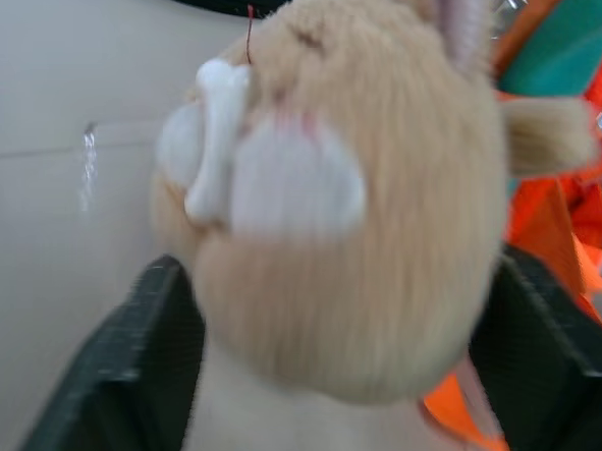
Depth to the plush toy at (343,217), please. [m] Answer in a sentence.
The estimated depth of the plush toy at (343,217) from the camera is 0.061 m.
What is the depth value of pixel (492,145), in m? Answer in a sentence.
The distance from the camera to pixel (492,145) is 0.067 m.
What's the range from the camera to pixel (285,335), in m? Answer in a sentence.
The range from the camera to pixel (285,335) is 0.061 m.
Depth estimate for pixel (333,32), please. [m] Answer in a sentence.
The distance between the lens and pixel (333,32) is 0.071 m.
Is pixel (216,158) in excess of 0.1 m from the lens? (Y/N)
N
What's the straight distance from pixel (285,335) over to the plush toy at (343,217), in m? Answer in a sentence.
The distance of pixel (285,335) from the plush toy at (343,217) is about 0.020 m.
